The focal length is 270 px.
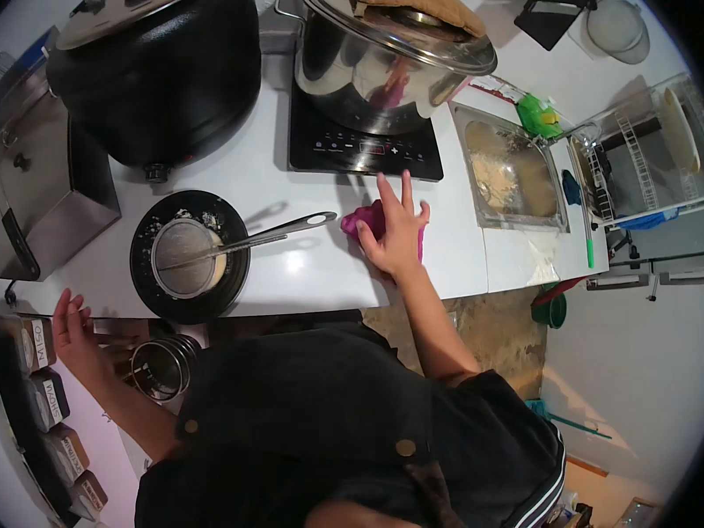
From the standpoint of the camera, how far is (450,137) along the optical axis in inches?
21.72

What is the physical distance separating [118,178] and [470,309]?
167.9 centimetres

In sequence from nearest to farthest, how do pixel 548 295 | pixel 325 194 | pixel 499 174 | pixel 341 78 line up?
pixel 341 78
pixel 325 194
pixel 499 174
pixel 548 295

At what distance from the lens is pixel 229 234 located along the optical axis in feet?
1.239

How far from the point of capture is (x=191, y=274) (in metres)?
0.365

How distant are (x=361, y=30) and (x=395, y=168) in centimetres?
25.0

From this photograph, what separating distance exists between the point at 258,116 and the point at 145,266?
0.343 metres

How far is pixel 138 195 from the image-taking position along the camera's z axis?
14.77 inches

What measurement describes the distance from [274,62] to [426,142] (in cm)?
38.3

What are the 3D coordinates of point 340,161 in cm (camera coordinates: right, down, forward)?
(-1.6, -16.7, 41.8)

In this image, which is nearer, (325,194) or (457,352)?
(457,352)

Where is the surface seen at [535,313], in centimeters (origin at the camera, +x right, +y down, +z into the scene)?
(130.9, 34.1, 156.6)

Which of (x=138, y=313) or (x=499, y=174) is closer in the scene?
(x=138, y=313)

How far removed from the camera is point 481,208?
0.564 metres

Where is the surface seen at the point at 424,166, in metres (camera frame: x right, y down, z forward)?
(0.132, -0.173, 0.449)

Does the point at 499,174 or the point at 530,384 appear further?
the point at 530,384

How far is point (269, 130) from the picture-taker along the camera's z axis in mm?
446

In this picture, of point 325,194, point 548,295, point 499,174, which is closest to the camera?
point 325,194

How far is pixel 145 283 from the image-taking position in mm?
319

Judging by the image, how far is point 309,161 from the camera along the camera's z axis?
1.322 feet

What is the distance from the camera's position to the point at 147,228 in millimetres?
323

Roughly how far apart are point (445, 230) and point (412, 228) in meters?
0.181

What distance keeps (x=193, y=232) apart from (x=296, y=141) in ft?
0.719
